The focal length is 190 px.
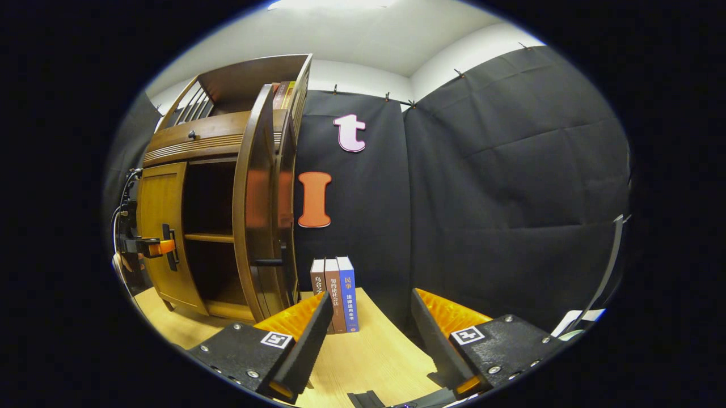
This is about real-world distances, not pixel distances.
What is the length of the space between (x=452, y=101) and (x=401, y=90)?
131.6cm

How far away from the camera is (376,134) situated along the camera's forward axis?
91.6cm

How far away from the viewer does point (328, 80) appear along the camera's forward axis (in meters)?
1.35

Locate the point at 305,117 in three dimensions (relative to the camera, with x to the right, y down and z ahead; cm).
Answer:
(-30.1, -53.6, 80.1)

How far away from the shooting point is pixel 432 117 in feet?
2.78

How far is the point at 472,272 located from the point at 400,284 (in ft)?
1.28

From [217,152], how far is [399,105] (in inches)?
44.49

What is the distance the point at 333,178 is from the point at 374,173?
0.20m

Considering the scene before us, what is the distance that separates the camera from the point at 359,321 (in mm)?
414

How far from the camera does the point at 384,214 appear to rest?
2.816 ft

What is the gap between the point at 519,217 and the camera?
0.43m

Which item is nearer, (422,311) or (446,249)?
(422,311)

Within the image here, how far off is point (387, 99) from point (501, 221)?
3.516 ft

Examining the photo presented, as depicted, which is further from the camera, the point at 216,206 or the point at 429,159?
the point at 429,159

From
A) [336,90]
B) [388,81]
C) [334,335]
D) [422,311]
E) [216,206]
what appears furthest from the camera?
[388,81]

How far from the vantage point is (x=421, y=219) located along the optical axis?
873mm

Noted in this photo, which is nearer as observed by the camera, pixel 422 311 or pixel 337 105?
pixel 422 311

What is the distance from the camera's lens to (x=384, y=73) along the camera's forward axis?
1623 millimetres

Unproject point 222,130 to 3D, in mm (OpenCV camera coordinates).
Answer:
(-340, -211, 297)

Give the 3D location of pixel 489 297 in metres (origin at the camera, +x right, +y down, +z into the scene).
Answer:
(0.455, 0.368, 0.468)

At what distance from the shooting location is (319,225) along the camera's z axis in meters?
0.76

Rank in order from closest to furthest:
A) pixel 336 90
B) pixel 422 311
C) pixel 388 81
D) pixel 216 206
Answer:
pixel 422 311 → pixel 216 206 → pixel 336 90 → pixel 388 81

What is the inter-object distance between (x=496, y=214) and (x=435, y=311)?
59.9 centimetres
